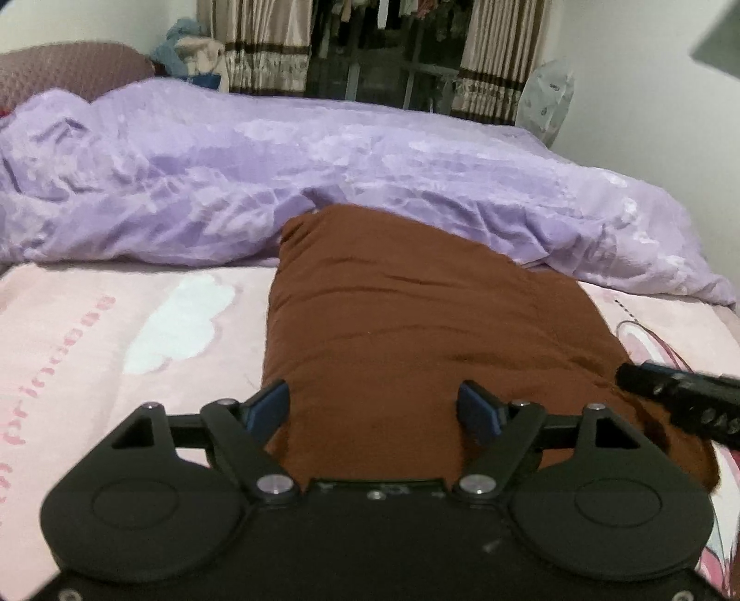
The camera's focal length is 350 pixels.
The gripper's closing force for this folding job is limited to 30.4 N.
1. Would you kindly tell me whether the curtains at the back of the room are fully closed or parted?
The curtains are parted, with a gap between them.
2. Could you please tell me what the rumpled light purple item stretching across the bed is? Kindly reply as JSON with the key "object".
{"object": "duvet"}
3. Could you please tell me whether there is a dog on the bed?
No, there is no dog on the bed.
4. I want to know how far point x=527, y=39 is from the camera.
~1.79 m
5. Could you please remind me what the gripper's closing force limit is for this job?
The gripper's closing force limit is 30.4 N.
